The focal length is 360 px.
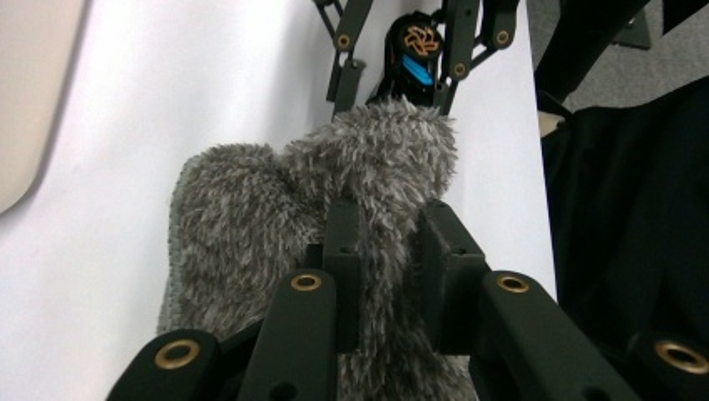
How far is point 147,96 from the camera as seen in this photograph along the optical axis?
0.221m

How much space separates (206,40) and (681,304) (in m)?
0.352

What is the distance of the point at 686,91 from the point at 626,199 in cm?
12.9

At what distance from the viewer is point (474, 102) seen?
0.790 feet

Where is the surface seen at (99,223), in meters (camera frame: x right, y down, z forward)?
(-0.138, 0.012, 0.194)

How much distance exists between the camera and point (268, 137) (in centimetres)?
21.9

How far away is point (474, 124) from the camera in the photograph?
0.235 m

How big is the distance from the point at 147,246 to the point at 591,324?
0.950ft

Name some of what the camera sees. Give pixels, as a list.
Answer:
- sock [253,219]

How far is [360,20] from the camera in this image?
163mm

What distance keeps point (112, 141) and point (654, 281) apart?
1.160 feet

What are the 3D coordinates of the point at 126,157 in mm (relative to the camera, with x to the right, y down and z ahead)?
(-131, -25, 207)

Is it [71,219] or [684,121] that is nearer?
[71,219]

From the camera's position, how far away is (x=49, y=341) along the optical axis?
6.87 inches

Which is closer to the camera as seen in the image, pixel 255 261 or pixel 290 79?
pixel 255 261

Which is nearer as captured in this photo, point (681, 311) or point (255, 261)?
point (255, 261)

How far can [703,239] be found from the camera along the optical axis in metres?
0.241

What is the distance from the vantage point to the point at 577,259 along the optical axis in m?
0.273
